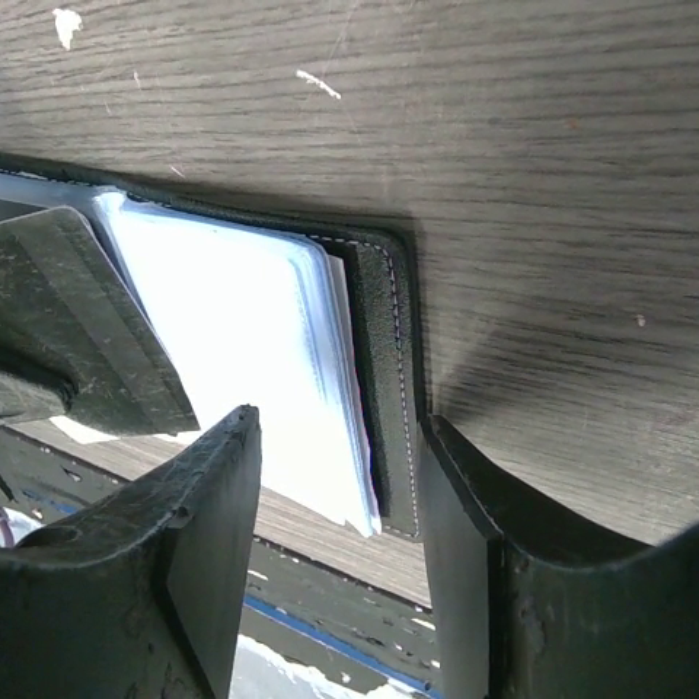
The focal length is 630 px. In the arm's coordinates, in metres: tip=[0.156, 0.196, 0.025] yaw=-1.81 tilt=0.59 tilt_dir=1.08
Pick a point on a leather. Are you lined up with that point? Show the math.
Leather: pixel (374, 251)
Going straight down, the gripper lands at: (346, 411)
Offset right in the picture ≈ 0.003 m
Offset up in the picture ≈ 0.043 m
Picture right, in the arm's axes = (cos(yaw), sin(yaw)) = (cos(-1.81), sin(-1.81)) = (-0.237, -0.972)
Picture up, in the arm's axes = (-sin(yaw), cos(yaw)) = (0.972, -0.237)
Move = offset right × picture right + offset up × picture up = 0.003 × (-0.237, -0.972) + 0.043 × (0.972, -0.237) = (0.041, -0.013) m
New position = tip + move = (0.156, 0.196) + (0.041, -0.013) = (0.197, 0.183) m
Length of the move = √(0.041² + (-0.013)²) = 0.043 m
Lined up (within 0.02 m)? 0.043 ≥ 0.02, so no
